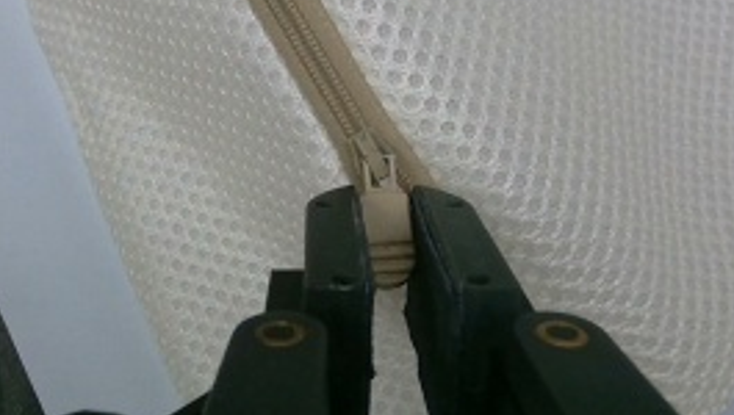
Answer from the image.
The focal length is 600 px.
range to the zipper at (300, 20): 4.1 inches.
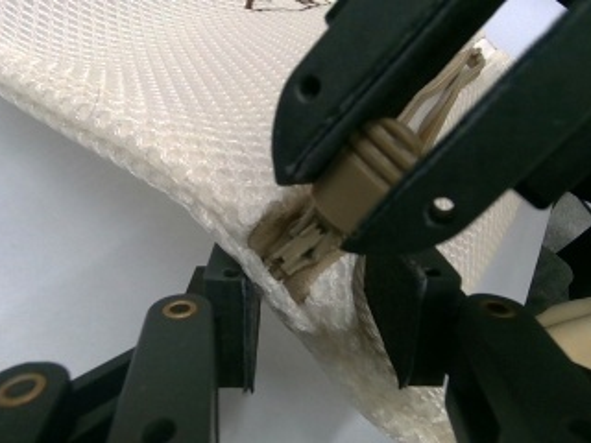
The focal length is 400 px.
range to the point at (84, 119): 3.5 inches.
